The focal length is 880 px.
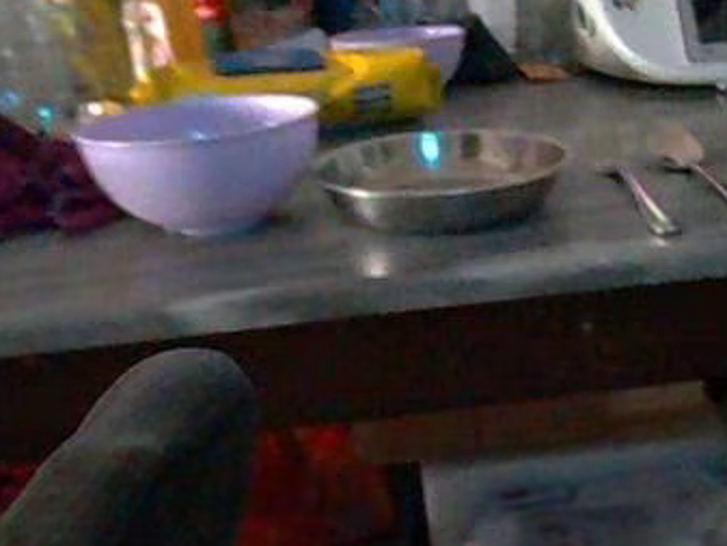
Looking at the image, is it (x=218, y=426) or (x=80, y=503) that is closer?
(x=80, y=503)

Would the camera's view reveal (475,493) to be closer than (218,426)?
No

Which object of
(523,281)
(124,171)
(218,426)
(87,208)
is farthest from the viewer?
(87,208)

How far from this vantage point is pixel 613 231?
0.462 metres

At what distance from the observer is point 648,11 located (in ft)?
2.610

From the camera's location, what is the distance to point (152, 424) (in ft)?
0.273

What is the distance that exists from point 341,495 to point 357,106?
1.708 feet

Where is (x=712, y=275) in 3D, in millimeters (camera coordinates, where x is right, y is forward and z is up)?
(178, 428, 0)

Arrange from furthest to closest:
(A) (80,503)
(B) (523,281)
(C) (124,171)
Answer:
1. (C) (124,171)
2. (B) (523,281)
3. (A) (80,503)

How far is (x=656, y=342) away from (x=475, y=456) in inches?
22.41

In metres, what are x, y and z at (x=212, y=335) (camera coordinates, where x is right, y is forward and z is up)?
(-0.073, 0.443, -0.031)

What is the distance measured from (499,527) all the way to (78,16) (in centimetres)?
70.1

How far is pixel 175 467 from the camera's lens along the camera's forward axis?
0.258ft

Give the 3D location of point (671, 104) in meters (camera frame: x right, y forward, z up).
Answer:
(0.274, 0.761, 0.150)

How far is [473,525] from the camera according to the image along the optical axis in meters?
0.994

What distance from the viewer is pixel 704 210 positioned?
480mm

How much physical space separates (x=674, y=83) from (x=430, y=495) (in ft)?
1.730

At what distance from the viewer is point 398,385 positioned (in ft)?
1.529

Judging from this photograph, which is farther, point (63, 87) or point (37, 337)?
point (63, 87)

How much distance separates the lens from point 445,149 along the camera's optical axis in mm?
573

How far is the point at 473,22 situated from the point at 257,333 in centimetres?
61.8

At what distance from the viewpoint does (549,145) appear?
0.539m

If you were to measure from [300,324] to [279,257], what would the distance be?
5.7 centimetres
